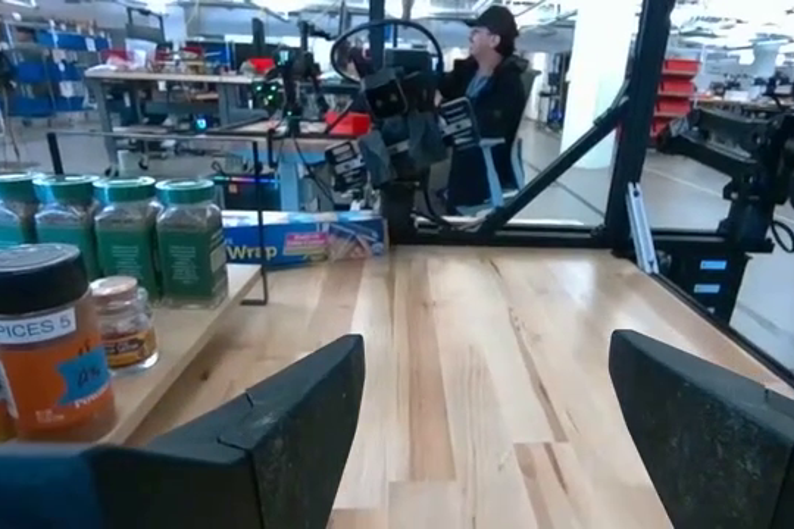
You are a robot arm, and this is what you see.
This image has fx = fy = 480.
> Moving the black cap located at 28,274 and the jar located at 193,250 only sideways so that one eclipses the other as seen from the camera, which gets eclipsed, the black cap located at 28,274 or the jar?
the jar
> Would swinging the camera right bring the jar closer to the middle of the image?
no
